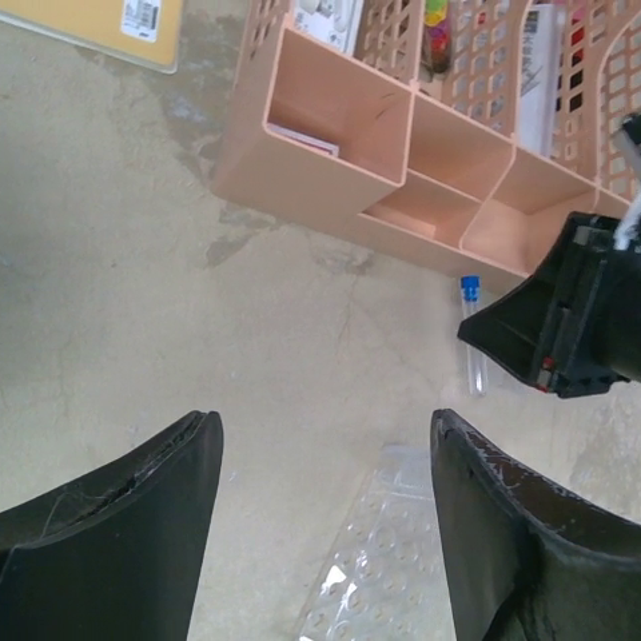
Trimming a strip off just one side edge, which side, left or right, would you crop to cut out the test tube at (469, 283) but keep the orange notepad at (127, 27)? right
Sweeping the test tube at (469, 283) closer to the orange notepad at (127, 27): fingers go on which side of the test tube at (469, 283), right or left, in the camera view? right
